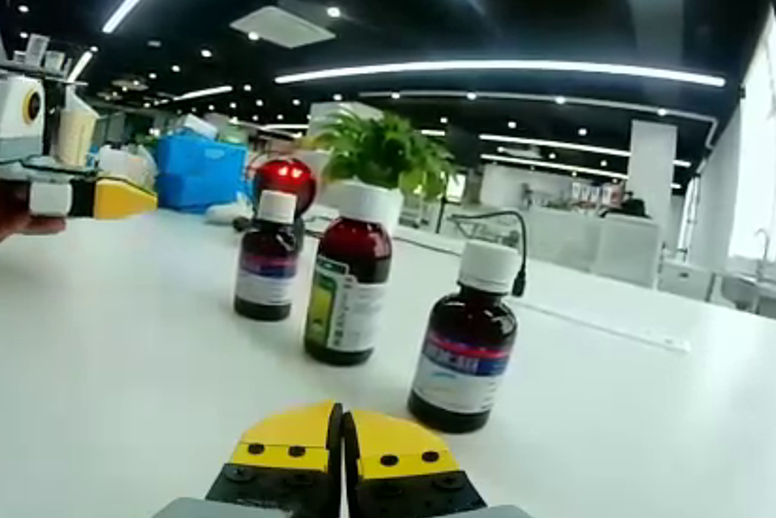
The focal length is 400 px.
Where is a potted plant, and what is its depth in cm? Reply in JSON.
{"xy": [383, 151], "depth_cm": 96.0}
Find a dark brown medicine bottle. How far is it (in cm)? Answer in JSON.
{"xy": [471, 330], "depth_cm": 18.1}
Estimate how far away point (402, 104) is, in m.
5.189
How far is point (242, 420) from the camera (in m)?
0.169
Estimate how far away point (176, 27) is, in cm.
462.2
